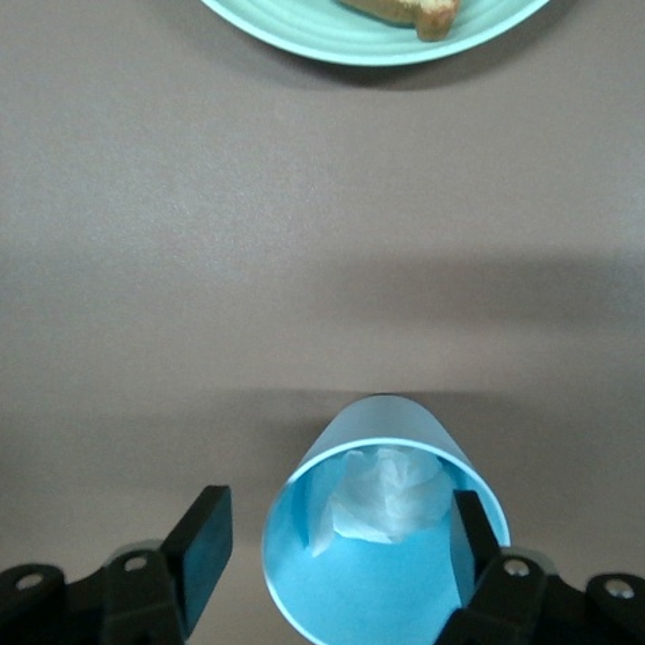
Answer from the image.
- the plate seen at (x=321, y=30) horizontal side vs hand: Left
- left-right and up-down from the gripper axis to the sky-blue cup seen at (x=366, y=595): Right 0.01 metres / down 0.03 metres
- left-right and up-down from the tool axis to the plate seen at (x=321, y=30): Left 0.01 metres / up 0.18 metres
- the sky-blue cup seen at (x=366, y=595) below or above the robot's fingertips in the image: Below
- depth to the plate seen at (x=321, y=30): 0.21 metres
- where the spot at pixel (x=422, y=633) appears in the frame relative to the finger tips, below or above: Below
